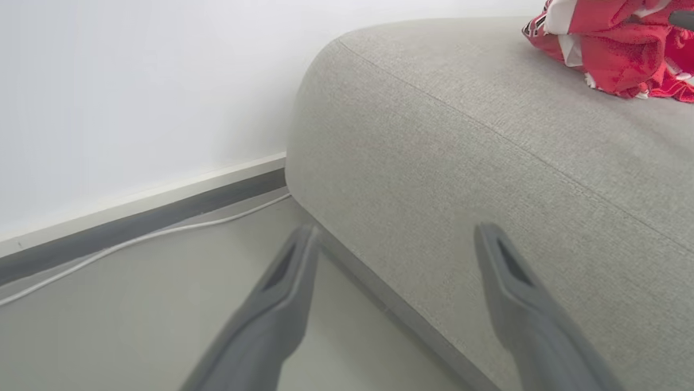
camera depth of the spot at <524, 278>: 7.9 cm
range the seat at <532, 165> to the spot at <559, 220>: 5.2 cm
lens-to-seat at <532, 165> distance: 30.9 cm
